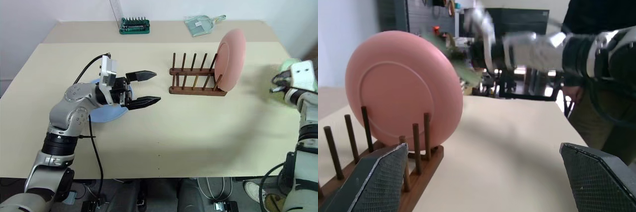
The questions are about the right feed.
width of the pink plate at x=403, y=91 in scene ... 7 inches.
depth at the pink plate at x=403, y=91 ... 12 inches.
